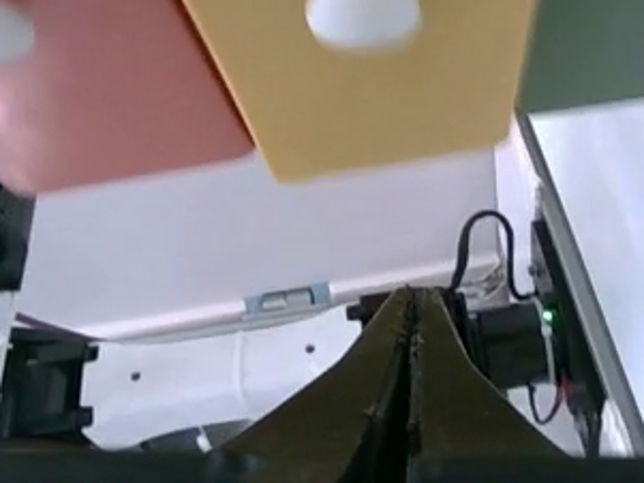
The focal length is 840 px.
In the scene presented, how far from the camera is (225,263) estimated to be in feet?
3.21

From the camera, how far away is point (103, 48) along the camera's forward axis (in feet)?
0.61

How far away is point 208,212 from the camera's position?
92.9 cm

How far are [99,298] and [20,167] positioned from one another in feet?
2.56

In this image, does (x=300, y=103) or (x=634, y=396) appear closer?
(x=300, y=103)

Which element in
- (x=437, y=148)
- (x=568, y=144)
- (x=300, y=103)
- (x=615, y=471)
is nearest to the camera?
(x=615, y=471)

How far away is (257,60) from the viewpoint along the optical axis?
0.600ft

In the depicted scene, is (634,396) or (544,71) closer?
(544,71)

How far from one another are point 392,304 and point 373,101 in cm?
8.2

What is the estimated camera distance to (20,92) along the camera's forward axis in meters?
0.20

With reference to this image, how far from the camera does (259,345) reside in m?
0.60

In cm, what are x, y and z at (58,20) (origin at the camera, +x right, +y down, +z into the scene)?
(-5.2, -4.4, 17.4)

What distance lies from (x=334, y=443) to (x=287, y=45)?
113 millimetres

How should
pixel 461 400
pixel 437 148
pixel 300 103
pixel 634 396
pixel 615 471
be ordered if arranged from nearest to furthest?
pixel 615 471 < pixel 461 400 < pixel 300 103 < pixel 437 148 < pixel 634 396

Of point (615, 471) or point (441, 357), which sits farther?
point (441, 357)

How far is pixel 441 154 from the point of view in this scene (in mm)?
245

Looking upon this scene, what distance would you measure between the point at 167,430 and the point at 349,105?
44.5 cm

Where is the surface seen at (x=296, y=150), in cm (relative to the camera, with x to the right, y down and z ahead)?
(-0.6, -2.5, 23.0)

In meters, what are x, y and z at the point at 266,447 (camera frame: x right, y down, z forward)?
(-0.005, 0.020, 0.082)

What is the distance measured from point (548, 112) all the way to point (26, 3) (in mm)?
144

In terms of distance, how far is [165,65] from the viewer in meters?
0.19

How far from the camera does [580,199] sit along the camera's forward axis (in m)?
0.52

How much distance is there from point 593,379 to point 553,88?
1.148 ft
